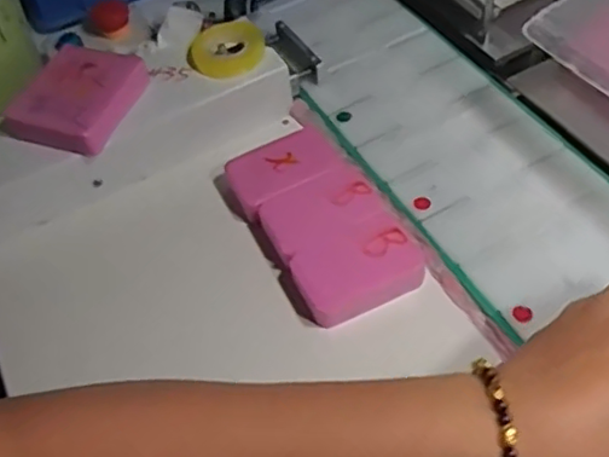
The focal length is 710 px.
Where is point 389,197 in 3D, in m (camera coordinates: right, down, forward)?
(0.055, -0.020, 0.464)

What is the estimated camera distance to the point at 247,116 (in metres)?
0.512

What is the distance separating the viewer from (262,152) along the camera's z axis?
48.0 centimetres

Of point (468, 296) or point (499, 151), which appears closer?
point (468, 296)

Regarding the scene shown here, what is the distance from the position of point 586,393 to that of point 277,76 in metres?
0.304

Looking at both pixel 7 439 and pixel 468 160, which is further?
pixel 468 160

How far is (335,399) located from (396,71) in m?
0.298

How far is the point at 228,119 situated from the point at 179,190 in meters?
0.063

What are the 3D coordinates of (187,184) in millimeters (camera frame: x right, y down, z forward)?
(-85, -32, 516)

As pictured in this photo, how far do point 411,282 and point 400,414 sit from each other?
128mm

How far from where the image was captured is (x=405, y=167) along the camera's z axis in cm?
47.8

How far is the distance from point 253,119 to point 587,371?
0.979ft

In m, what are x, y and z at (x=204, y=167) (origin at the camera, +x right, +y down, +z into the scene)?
(-0.073, -0.045, 0.516)

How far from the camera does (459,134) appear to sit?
1.603ft

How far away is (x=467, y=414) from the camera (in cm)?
29.5

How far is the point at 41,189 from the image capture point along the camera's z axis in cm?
46.7

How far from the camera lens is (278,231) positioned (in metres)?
0.434

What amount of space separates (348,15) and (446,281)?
26.5 centimetres

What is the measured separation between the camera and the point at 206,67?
0.508 m

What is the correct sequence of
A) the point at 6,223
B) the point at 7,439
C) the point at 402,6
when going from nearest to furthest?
the point at 7,439 → the point at 6,223 → the point at 402,6

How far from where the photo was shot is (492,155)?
0.474 metres

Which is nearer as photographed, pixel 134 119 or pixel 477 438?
pixel 477 438

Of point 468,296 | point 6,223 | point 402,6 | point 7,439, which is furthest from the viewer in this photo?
point 402,6
